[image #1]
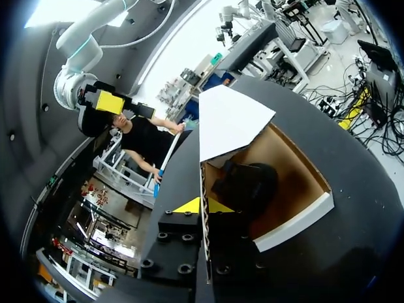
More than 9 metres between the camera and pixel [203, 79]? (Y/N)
N.
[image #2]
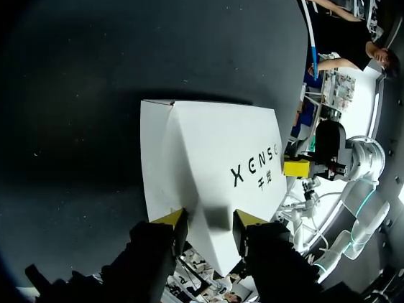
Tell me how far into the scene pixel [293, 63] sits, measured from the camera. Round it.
~0.3 metres.
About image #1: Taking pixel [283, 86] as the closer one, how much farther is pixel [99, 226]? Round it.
~2.1 metres.
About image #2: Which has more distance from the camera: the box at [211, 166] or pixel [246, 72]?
Pixel [246, 72].
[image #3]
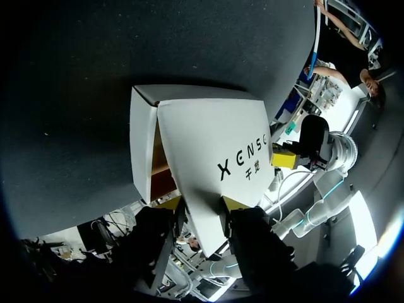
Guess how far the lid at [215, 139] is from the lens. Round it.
~0.1 metres.
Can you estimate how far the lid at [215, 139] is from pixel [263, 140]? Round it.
~0.1 metres.
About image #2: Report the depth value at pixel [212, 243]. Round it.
~0.1 metres.
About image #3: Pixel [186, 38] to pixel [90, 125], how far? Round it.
~0.1 metres.
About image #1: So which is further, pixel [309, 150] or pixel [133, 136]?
Pixel [133, 136].
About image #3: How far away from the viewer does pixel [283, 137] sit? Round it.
~3.9 metres.
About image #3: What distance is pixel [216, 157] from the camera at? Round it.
~0.1 metres.
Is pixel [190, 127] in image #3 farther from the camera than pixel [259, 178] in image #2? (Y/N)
N.
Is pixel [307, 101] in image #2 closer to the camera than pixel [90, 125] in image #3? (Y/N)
N.
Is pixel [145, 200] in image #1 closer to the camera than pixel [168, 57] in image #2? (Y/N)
N.
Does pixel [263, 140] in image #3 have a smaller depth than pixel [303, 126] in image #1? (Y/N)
N.
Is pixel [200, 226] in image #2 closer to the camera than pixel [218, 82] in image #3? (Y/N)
Y.
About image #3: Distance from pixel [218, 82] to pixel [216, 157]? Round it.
~0.1 metres.
